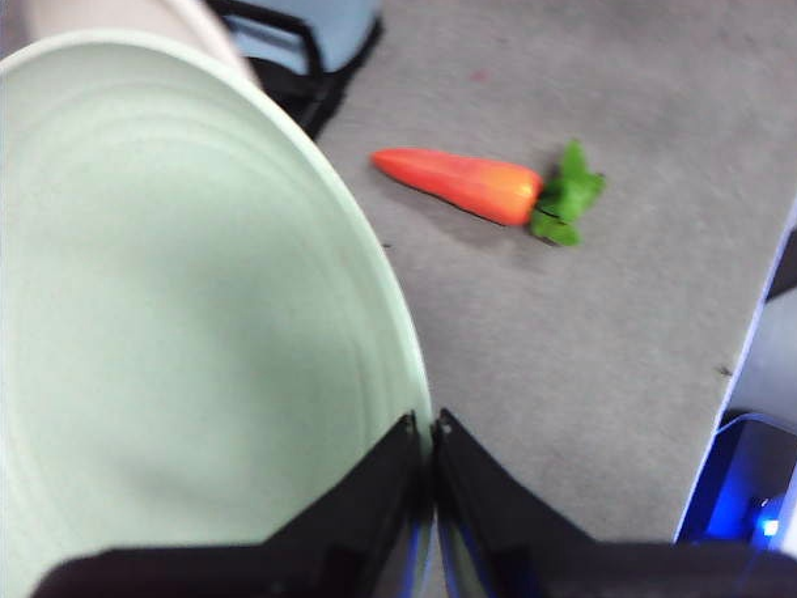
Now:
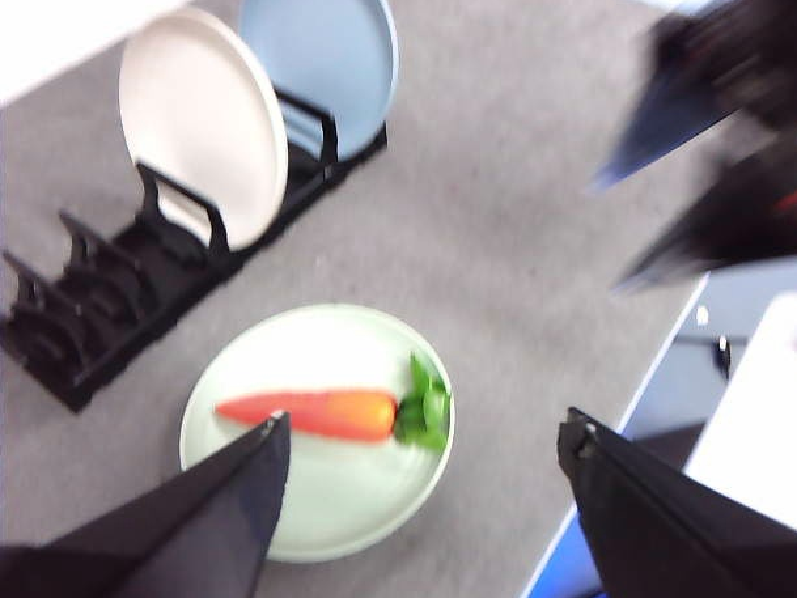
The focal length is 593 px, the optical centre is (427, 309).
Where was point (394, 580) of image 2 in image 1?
hidden
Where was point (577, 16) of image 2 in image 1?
out of view
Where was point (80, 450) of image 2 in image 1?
hidden
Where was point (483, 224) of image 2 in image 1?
[527, 117]
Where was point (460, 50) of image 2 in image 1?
out of view
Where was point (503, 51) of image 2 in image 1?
out of view
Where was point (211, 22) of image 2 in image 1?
out of view
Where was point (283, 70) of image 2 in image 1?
out of view
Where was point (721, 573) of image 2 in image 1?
on the gripper
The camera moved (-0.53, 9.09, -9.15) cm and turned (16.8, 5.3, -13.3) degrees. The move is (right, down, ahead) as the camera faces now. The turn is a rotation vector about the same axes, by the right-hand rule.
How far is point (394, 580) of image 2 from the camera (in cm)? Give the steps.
In image 1: hidden, so can't triangulate
Estimated depth ≈ 39.8 cm
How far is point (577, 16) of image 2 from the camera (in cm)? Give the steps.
In image 1: out of view, so can't triangulate
Estimated depth ≈ 79.9 cm
